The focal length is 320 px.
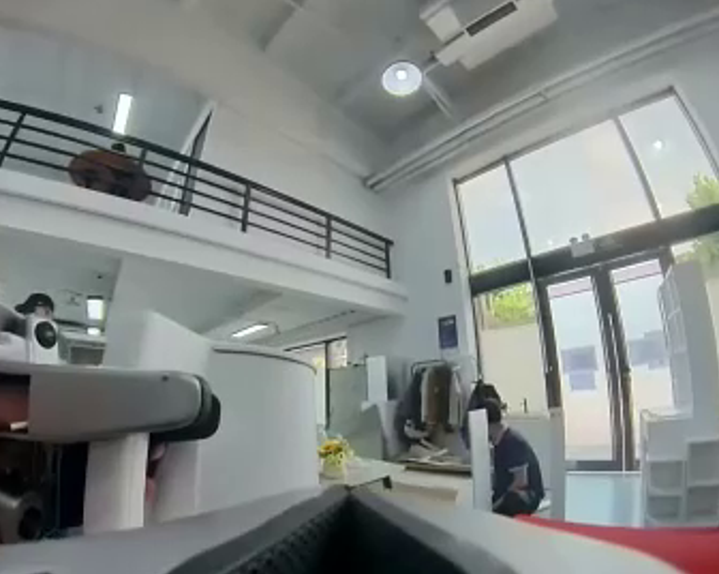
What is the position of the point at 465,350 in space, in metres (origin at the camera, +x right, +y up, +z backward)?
(1.213, -0.710, -3.538)

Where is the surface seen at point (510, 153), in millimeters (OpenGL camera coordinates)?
(1948, 1758, -3875)

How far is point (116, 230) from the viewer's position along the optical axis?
2224mm

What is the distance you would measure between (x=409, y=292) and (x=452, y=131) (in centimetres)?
213.3

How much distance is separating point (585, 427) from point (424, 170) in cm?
369.3

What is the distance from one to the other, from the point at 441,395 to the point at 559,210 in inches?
98.52

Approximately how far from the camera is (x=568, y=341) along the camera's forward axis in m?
3.102

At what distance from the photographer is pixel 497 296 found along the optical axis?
3.736m

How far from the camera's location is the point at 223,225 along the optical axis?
280.0 centimetres

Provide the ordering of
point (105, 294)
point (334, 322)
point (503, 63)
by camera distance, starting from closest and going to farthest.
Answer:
point (105, 294) → point (503, 63) → point (334, 322)

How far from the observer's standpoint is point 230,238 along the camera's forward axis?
2816mm

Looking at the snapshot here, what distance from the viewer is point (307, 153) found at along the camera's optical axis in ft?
13.180

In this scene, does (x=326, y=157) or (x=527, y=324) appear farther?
(x=326, y=157)

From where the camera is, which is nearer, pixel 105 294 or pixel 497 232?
pixel 105 294

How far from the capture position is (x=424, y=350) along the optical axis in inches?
153.02

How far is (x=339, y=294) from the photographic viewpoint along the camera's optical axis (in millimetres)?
3560

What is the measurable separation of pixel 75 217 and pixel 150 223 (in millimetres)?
607

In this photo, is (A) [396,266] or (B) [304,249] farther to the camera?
(A) [396,266]

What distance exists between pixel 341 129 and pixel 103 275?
3481mm

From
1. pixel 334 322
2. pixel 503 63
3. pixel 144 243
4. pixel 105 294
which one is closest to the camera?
pixel 144 243

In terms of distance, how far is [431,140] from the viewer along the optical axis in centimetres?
421.4

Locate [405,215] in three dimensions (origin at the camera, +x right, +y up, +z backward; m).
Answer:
(0.658, 1.033, -4.588)

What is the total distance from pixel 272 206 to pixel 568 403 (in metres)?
3.744
